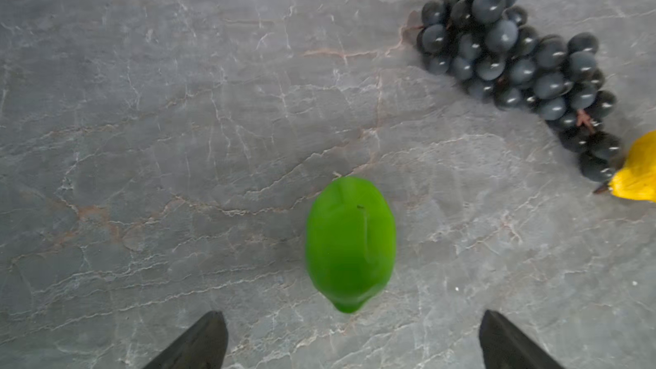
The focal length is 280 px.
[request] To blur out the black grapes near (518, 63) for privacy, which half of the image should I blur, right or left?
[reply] right
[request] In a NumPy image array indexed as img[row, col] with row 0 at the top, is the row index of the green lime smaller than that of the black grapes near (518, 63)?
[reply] no
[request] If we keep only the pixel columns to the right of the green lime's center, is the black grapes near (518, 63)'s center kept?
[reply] yes
